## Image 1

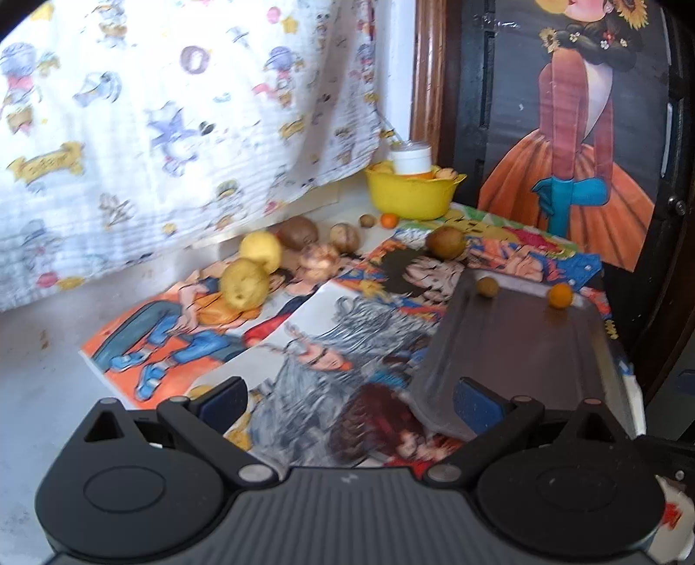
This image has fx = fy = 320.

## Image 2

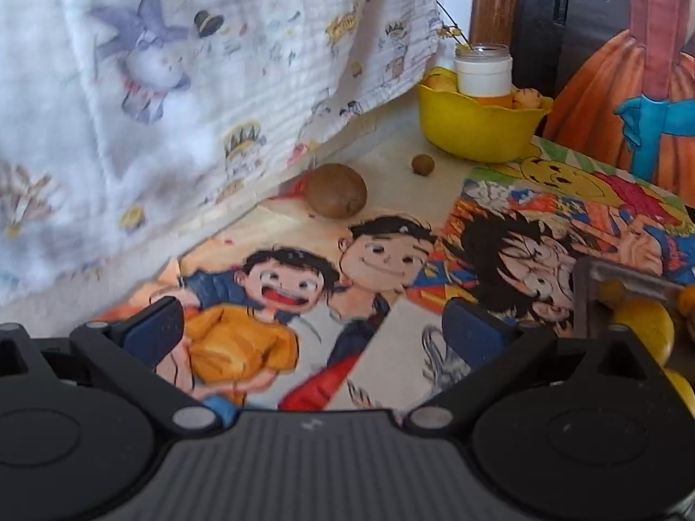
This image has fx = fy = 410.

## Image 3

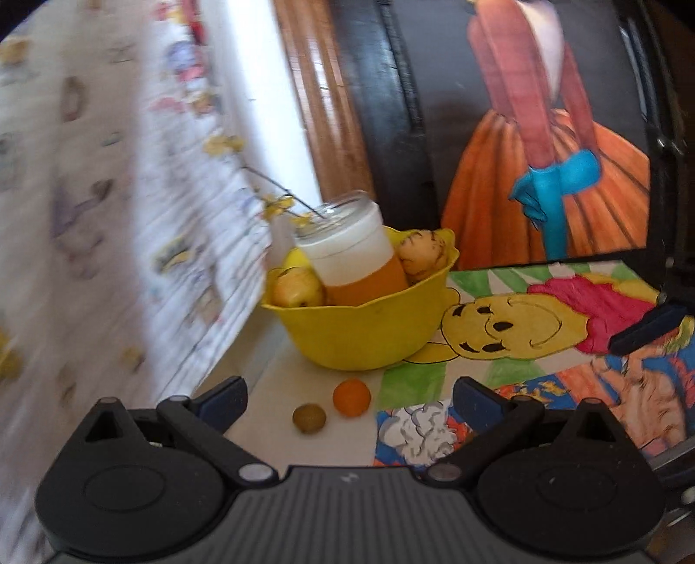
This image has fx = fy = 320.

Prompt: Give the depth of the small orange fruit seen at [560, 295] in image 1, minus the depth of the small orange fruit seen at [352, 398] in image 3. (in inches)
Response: 3.6 inches

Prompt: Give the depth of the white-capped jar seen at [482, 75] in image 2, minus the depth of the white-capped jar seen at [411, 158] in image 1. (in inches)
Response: -3.5 inches

